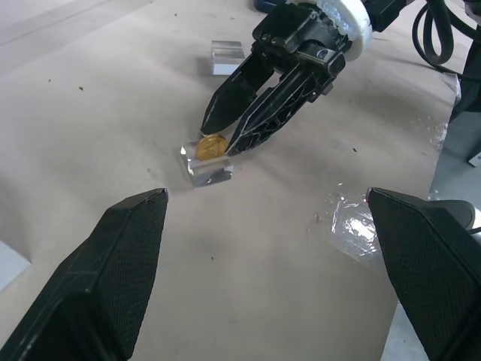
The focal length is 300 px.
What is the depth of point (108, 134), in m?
0.23
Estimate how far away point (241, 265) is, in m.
0.18
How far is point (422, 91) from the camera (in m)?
0.33
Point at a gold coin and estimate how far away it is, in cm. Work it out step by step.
Position in the image: (213, 147)
Opposite edges: (196, 150), (227, 142)
Span in the image = sqrt((227 - 196)^2 + (150 - 142)^2) = 32 px
Actual span: about 2.3 cm
Distance = focal length * actual span / span in the image = 300 * 2.3 / 32 = 21.6 cm
